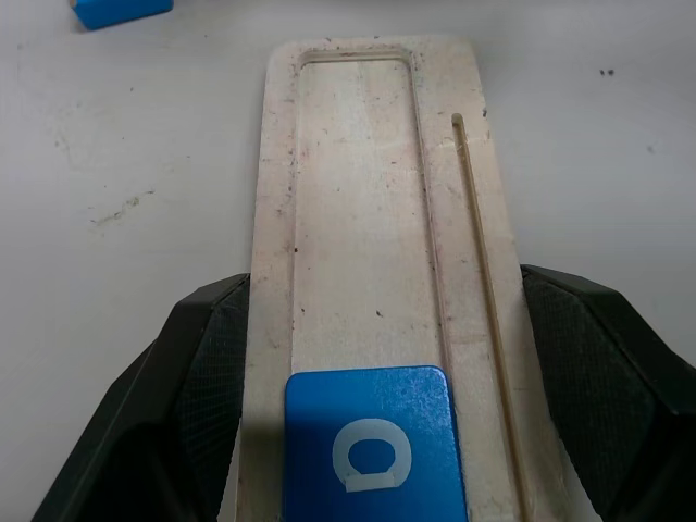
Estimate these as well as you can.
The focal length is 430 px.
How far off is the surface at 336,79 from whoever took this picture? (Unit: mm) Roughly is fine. Roughly 125 mm.
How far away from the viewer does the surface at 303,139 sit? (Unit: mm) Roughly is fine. Roughly 118 mm.
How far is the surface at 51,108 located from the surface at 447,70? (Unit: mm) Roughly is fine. Roughly 123 mm.
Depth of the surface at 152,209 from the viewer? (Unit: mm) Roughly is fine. Roughly 118 mm.
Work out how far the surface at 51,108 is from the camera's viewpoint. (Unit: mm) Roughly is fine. Roughly 133 mm.
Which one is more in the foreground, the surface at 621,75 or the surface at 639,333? The surface at 639,333.
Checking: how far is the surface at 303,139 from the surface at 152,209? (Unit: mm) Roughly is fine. Roughly 46 mm.
